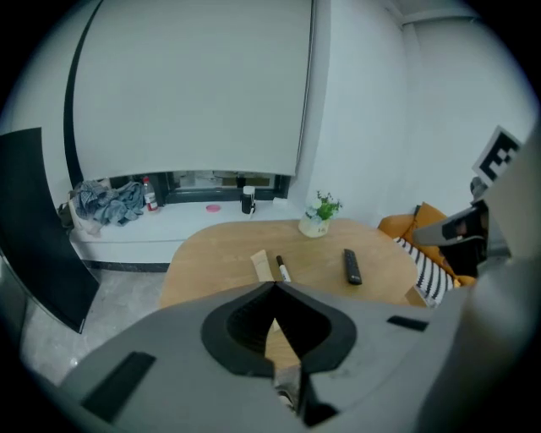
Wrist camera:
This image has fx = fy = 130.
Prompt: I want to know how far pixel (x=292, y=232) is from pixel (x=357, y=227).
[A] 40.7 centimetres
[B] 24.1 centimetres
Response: [A] 40.7 centimetres

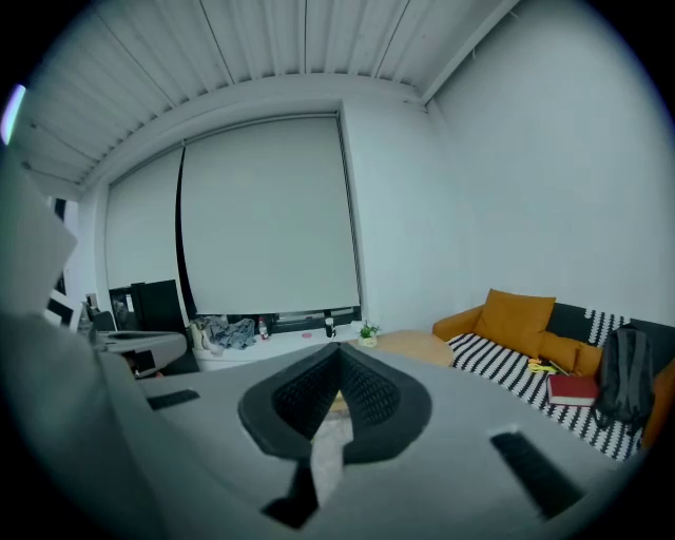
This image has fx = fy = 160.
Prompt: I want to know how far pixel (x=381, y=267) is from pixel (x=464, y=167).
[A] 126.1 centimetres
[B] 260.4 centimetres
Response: [A] 126.1 centimetres

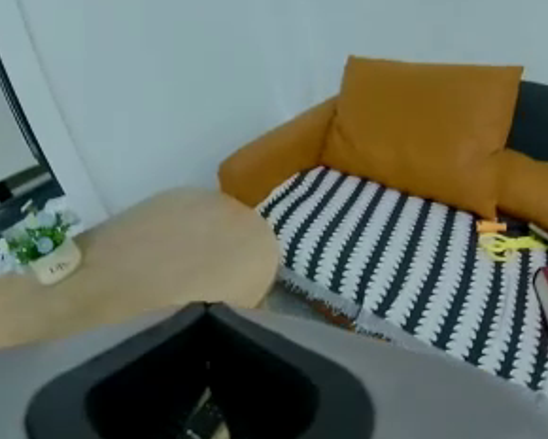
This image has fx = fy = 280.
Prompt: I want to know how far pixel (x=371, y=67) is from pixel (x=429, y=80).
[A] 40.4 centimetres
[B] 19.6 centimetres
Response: [B] 19.6 centimetres

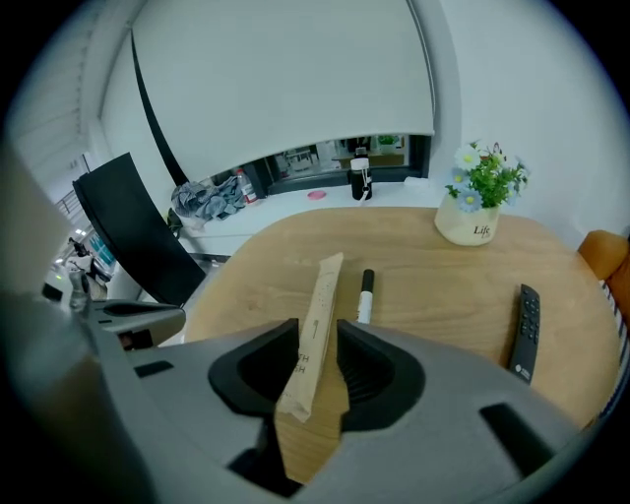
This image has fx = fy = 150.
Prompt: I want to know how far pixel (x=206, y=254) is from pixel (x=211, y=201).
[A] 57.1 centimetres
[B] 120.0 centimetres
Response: [A] 57.1 centimetres

